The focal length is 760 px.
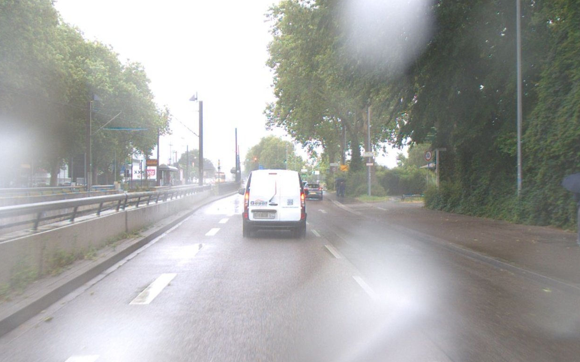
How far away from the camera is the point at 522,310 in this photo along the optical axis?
31.1 ft

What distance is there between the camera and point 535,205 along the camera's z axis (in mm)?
24100

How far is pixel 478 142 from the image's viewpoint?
101 feet

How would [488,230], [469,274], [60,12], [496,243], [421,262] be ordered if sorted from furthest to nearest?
1. [60,12]
2. [488,230]
3. [496,243]
4. [421,262]
5. [469,274]

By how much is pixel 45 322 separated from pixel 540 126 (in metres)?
18.1

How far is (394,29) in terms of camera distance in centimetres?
2821

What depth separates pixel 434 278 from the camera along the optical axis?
1242 cm

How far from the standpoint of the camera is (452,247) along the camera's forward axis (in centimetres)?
1877

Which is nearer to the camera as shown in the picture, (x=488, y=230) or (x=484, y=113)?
(x=488, y=230)

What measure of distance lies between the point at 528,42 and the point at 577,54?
6485mm

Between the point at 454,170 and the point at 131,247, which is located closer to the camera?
the point at 131,247

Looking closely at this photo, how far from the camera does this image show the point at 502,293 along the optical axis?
35.5 feet

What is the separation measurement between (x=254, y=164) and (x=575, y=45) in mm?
9569

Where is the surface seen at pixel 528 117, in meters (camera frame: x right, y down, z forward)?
(8.74, -2.22, 27.79)

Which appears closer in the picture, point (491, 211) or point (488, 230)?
point (488, 230)

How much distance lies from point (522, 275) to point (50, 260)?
7822mm

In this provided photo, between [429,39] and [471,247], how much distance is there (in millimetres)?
14970

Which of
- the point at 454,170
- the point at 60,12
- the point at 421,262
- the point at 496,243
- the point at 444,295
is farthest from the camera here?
the point at 60,12

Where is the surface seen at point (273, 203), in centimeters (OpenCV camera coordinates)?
(-42, 56, 1974)

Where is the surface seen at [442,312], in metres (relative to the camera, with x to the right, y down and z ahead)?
(1.82, 1.49, 9.07)

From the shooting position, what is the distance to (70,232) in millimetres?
12578

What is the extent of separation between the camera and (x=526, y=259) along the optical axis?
14.9 meters

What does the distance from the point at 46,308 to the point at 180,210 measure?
2363 centimetres
